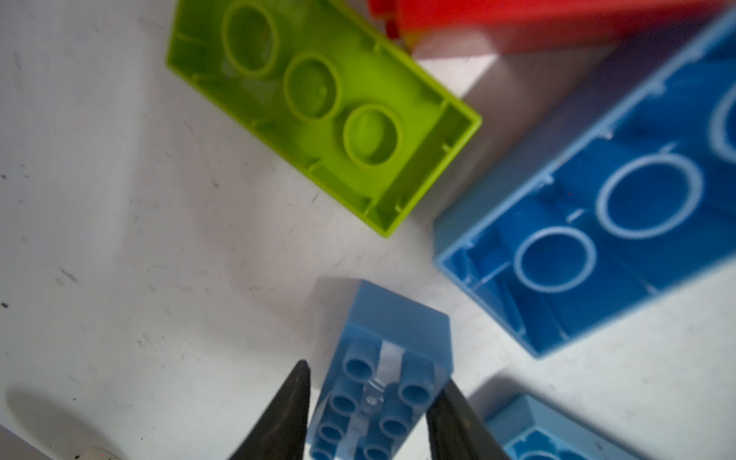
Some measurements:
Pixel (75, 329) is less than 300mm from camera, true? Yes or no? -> yes
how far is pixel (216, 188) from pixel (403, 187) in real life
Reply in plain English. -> 63mm
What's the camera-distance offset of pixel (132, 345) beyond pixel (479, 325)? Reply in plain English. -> Approximately 53mm.
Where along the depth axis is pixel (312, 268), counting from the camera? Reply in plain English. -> 90mm, roughly.
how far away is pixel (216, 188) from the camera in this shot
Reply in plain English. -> Estimated at 86mm.
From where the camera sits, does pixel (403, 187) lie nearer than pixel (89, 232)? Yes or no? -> yes
